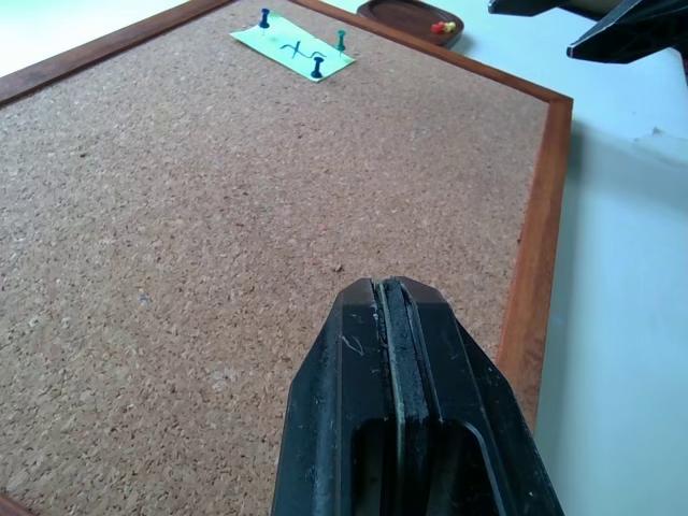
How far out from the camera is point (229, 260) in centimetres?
17.3

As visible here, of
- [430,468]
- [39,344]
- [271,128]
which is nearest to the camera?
[430,468]

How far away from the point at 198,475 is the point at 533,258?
0.560 feet

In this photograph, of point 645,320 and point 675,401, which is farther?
point 645,320

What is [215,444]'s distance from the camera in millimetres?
128

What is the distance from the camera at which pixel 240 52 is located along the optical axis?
0.936 ft

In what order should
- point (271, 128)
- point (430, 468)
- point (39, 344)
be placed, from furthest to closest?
point (271, 128) > point (39, 344) > point (430, 468)

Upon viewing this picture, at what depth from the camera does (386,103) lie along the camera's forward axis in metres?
0.276

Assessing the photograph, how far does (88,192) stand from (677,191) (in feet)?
1.149

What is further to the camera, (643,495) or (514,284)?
(514,284)

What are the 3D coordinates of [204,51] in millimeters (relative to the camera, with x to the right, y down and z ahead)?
(-91, -138, 278)

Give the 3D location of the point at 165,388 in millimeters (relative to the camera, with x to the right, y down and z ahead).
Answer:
(-57, 41, 135)

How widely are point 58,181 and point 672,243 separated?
0.323 metres

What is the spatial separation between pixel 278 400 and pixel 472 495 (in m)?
0.093

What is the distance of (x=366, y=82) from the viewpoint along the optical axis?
0.944 ft

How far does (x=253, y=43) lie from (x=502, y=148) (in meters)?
0.184

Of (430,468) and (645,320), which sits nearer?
(430,468)

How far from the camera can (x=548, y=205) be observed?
0.770 feet

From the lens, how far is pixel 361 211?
20.7cm

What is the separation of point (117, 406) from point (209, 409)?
1.07 inches

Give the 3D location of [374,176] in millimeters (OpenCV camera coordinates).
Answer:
(17, -44, 226)

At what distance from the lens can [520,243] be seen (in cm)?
21.2

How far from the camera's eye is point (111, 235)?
6.71 inches
